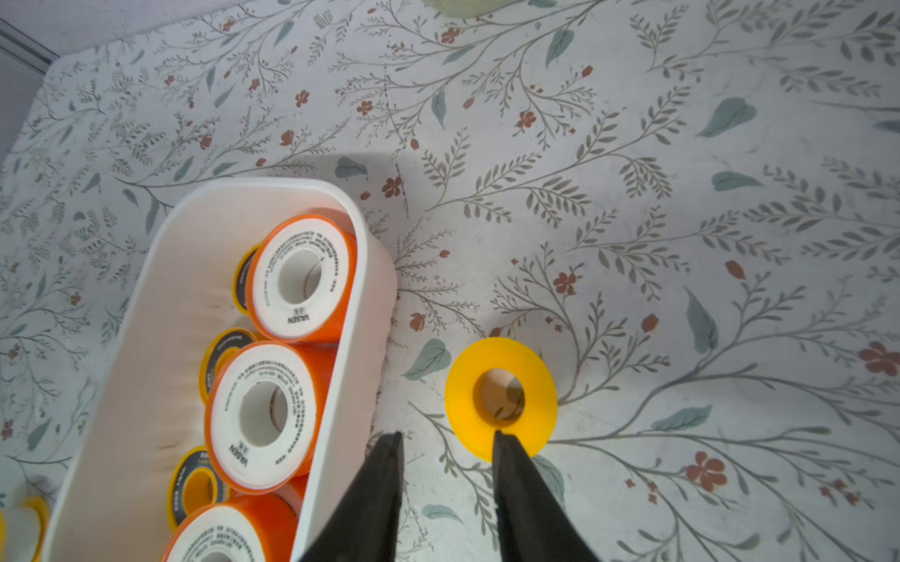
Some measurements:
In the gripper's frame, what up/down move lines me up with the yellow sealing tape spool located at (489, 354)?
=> Shift 2.4 cm down.
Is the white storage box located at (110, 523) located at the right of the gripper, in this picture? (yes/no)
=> no
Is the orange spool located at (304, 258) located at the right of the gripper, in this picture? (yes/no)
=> no
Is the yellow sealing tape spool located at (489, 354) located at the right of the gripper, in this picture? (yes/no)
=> yes
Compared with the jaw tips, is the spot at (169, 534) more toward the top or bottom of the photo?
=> The spot at (169, 534) is nearer the bottom of the photo than the jaw tips.
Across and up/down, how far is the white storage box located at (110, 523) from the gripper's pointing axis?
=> Shift 20.1 cm left and 12.0 cm down.
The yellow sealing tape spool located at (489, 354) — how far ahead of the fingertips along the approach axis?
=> 7.2 cm in the pointing direction.
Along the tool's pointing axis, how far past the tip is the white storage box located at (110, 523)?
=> Something like 4.2 cm.
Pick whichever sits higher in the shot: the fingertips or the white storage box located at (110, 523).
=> In the shot, the fingertips appear higher than the white storage box located at (110, 523).
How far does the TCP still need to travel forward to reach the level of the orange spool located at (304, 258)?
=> Around 11.5 cm forward.
